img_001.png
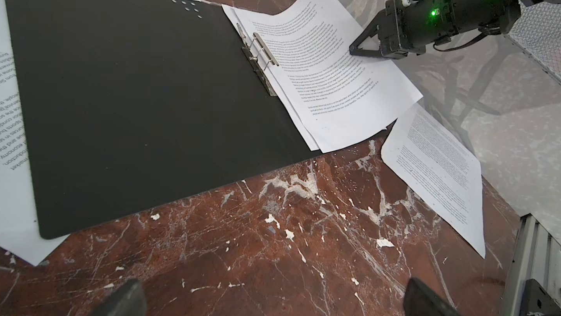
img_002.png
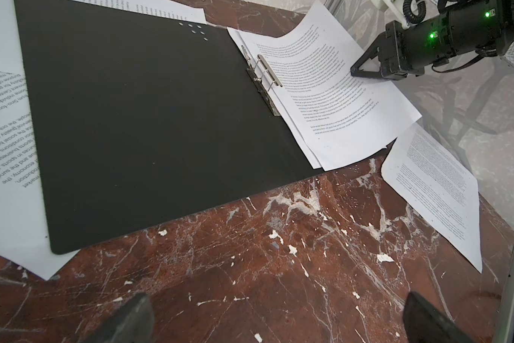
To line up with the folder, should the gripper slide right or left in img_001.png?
left
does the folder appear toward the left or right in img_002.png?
left
